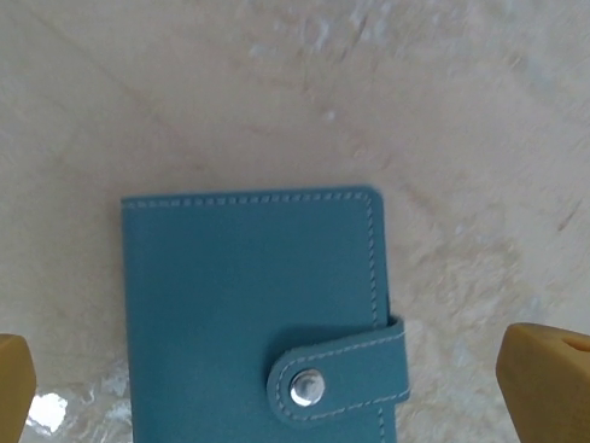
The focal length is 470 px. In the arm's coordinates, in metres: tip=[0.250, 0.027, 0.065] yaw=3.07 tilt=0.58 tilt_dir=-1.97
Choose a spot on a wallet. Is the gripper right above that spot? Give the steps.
Wallet: at (249, 302)
Spot straight below the gripper: (231, 312)
Offset right in the image ≈ 0.006 m
Offset up in the image ≈ 0.003 m
Image right, in the arm's axes = (cos(yaw), sin(yaw)) = (cos(3.07), sin(3.07)) = (-0.997, 0.072)
Image up, in the arm's axes = (-sin(yaw), cos(yaw)) = (-0.072, -0.997)
Move = offset right × image right + offset up × image up = 0.006 × (-0.997, 0.072) + 0.003 × (-0.072, -0.997) = (-0.006, -0.003) m
Goal = tip + move = (0.250, 0.027) + (-0.006, -0.003) = (0.244, 0.024) m
Length of the move = √((-0.006)² + (-0.003)²) = 0.007 m
Lined up (within 0.02 m)? 0.007 < 0.02, so yes
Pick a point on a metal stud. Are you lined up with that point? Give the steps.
Metal stud: at (307, 386)
Spot straight below the gripper: (231, 312)
Offset right in the image ≈ 0.020 m
Offset up in the image ≈ -0.020 m
Image right, in the arm's axes = (cos(yaw), sin(yaw)) = (cos(3.07), sin(3.07)) = (-0.997, 0.072)
Image up, in the arm's axes = (-sin(yaw), cos(yaw)) = (-0.072, -0.997)
Move = offset right × image right + offset up × image up = 0.020 × (-0.997, 0.072) + (-0.020) × (-0.072, -0.997) = (-0.018, 0.021) m
Goal = tip + move = (0.250, 0.027) + (-0.018, 0.021) = (0.232, 0.048) m
Length of the move = √((-0.018)² + 0.021²) = 0.028 m
Lined up (within 0.02 m)? 0.028 ≥ 0.02, so no
